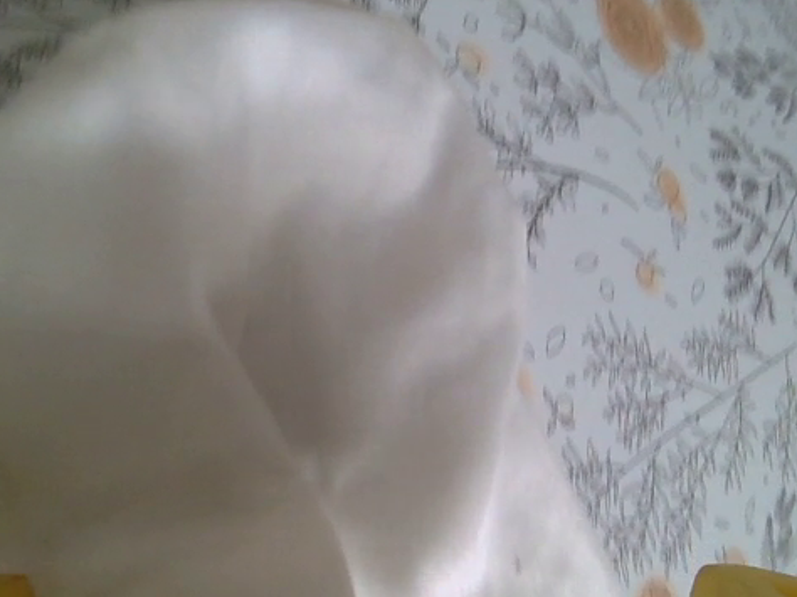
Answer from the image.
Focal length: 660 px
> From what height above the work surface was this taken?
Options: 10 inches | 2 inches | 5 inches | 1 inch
5 inches
